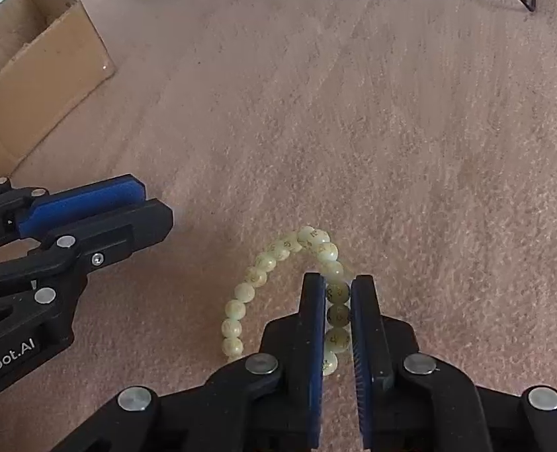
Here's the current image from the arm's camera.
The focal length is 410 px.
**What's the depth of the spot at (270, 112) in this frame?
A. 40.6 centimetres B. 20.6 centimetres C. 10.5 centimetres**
B

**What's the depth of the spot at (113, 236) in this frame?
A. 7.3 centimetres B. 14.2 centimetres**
B

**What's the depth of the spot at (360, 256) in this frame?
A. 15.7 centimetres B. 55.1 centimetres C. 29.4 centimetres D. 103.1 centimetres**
A

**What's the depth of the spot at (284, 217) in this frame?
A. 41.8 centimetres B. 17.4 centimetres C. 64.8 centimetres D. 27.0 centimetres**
B

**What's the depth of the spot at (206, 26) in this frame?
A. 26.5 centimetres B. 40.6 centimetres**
A

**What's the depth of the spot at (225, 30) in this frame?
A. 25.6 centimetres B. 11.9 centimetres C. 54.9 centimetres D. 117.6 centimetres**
A

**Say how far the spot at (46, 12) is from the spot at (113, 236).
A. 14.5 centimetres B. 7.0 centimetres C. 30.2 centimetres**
C

